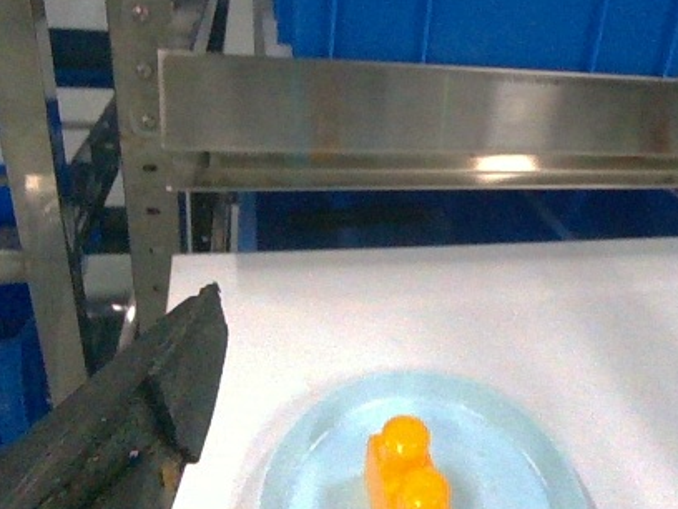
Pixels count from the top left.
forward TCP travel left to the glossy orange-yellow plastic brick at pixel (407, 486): 13.2 cm
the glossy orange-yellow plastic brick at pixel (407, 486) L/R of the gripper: Left
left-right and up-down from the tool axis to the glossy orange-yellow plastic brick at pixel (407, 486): 2.3 cm to the left / 23.8 cm down
